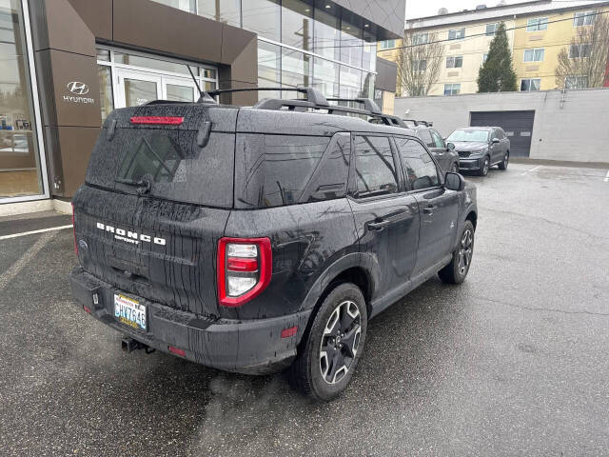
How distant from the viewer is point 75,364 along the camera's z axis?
3139 millimetres

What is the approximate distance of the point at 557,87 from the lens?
40.1 meters

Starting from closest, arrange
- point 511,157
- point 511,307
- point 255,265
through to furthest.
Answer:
point 255,265, point 511,307, point 511,157

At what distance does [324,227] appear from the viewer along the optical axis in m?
2.50

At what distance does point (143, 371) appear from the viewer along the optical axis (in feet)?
10.0

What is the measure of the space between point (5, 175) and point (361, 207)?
27.8ft

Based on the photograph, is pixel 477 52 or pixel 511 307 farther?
pixel 477 52

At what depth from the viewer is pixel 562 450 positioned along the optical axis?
7.77 feet

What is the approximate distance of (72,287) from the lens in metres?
2.93

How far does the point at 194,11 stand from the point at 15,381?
9791 millimetres

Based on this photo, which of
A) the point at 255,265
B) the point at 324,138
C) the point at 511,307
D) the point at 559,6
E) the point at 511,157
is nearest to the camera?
the point at 255,265

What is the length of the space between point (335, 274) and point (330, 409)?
0.88 metres

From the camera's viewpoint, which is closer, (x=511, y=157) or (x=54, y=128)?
(x=54, y=128)

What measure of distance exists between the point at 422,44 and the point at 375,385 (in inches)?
1691

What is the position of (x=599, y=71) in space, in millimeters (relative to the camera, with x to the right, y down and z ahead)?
(24744, -13109, 35781)

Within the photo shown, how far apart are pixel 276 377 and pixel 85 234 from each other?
1627mm

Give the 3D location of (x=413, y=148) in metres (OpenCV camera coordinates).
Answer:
(0.97, -0.72, 3.80)

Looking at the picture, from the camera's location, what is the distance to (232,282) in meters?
2.18

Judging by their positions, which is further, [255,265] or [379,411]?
[379,411]

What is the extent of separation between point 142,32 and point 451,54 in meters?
43.3

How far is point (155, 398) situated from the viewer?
9.02 feet

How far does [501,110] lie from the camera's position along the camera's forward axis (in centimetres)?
2903

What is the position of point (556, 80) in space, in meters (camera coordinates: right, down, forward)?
(23.66, -13.91, 40.16)
